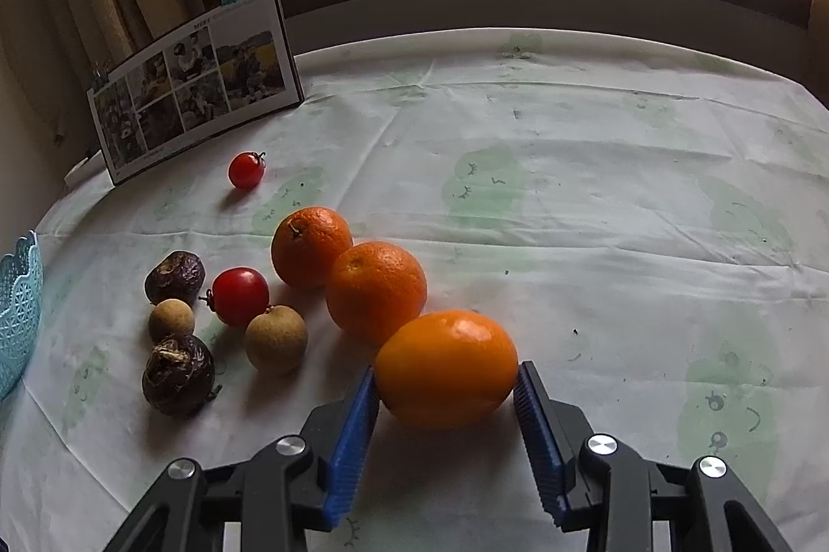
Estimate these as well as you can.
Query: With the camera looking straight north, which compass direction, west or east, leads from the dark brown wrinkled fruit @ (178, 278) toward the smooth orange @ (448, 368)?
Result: east
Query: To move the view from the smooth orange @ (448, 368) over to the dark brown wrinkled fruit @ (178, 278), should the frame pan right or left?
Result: left
